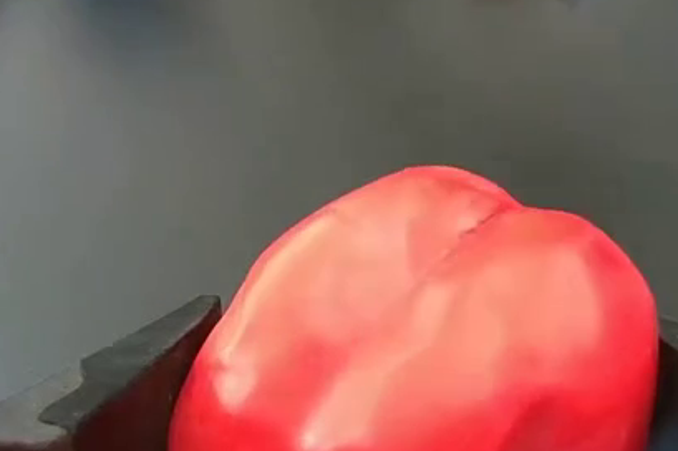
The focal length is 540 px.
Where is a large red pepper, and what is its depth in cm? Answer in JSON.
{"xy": [420, 387], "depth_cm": 6.4}
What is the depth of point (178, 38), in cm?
42.8
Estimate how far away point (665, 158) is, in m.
0.319
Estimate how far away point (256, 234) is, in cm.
32.9
